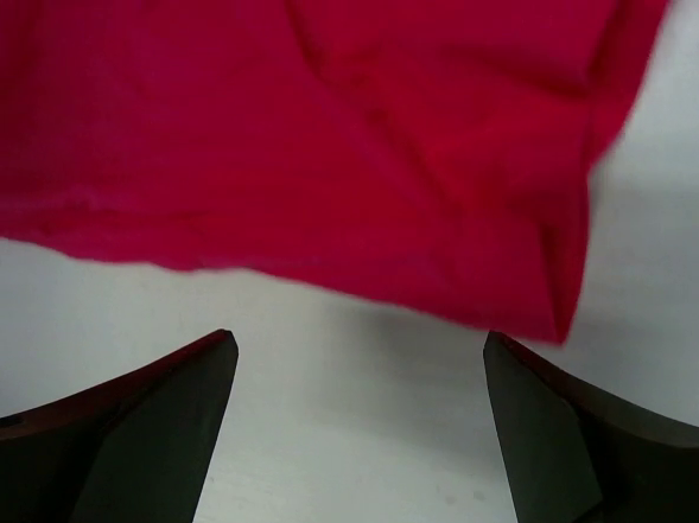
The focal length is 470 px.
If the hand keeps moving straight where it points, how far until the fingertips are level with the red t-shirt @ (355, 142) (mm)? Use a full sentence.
Only counting the approach direction, the red t-shirt @ (355, 142) is forward of the fingertip plane by 84 mm.
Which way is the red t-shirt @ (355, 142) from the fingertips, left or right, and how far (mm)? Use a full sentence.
The left-right offset of the red t-shirt @ (355, 142) with respect to the end effector is 4 mm to the left.
